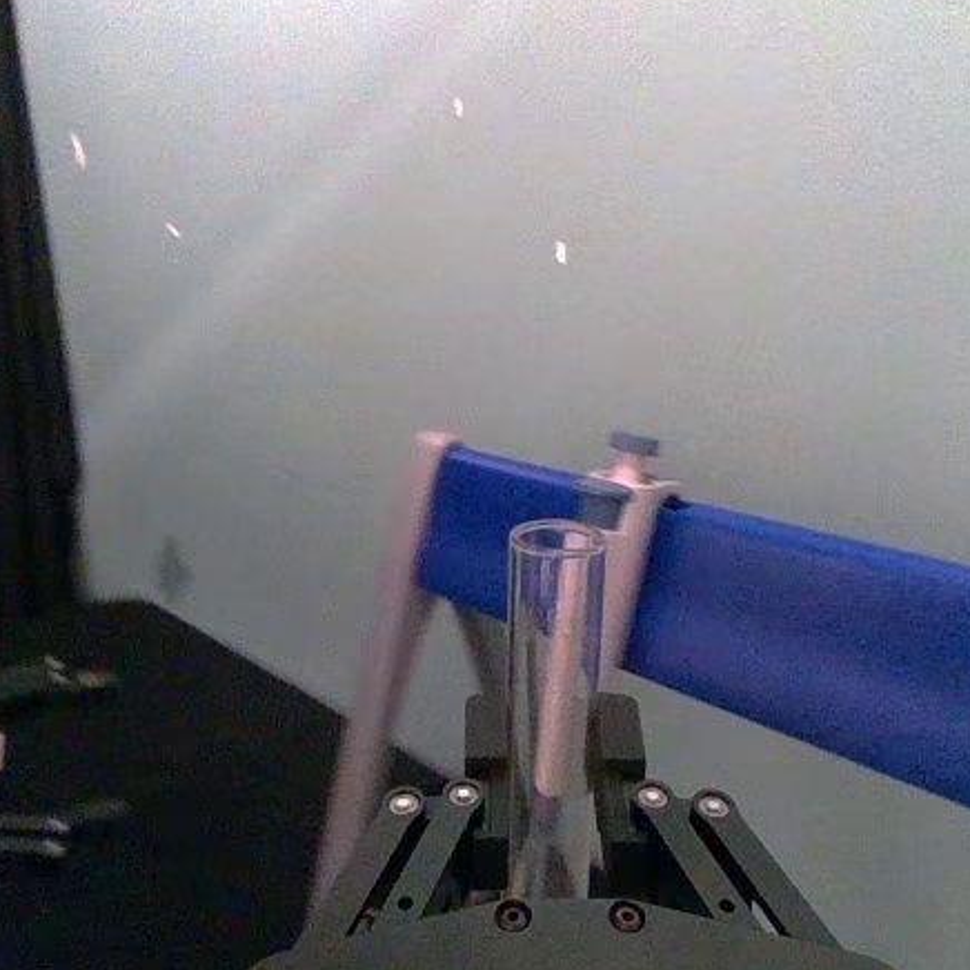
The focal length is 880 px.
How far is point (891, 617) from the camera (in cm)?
27.3
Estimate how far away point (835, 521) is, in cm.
40.2
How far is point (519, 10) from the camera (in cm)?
47.9
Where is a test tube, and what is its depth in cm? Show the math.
Pixel: (568, 599)
Edges: (507, 708), (592, 711)
Span in the image = sqrt((592 - 507)**2 + (711 - 708)**2) = 85 px
True span ~ 1.4 cm
Distance from the camera = focal length * true span / span in the image = 880 * 1.4 / 85 = 14.5 cm
